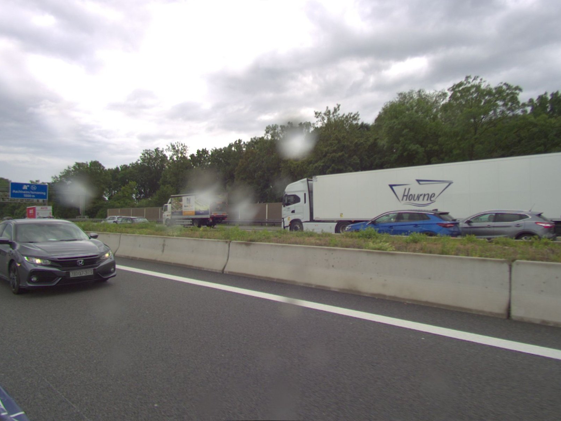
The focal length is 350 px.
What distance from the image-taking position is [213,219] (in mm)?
38157

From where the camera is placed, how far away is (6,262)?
8.07 meters

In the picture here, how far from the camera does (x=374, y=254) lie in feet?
21.1

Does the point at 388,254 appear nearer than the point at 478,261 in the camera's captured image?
No

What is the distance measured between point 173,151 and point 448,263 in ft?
228

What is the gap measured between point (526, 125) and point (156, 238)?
1370 inches

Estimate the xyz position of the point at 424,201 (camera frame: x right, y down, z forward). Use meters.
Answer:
(7.67, -0.48, 18.99)

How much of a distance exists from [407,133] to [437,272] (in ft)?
108

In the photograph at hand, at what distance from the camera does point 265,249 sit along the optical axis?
26.7 feet

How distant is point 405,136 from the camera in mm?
36038

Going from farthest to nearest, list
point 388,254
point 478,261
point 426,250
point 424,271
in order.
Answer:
point 426,250 > point 388,254 > point 424,271 > point 478,261

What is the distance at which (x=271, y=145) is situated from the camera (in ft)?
147

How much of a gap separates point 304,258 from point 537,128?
123 ft

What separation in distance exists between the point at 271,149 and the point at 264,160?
76.3 inches

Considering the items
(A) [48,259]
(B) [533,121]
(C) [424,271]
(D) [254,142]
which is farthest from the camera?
(D) [254,142]

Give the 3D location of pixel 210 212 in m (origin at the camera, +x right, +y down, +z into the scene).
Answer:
(-7.49, 0.15, 37.21)

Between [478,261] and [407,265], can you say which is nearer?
[478,261]

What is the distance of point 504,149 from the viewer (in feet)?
122

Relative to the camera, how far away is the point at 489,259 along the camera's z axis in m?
5.33

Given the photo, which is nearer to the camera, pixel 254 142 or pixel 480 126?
pixel 480 126

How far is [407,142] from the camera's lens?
3555cm

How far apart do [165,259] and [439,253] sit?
25.1 ft

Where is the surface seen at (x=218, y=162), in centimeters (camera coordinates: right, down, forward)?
(-1355, -1021, 7626)
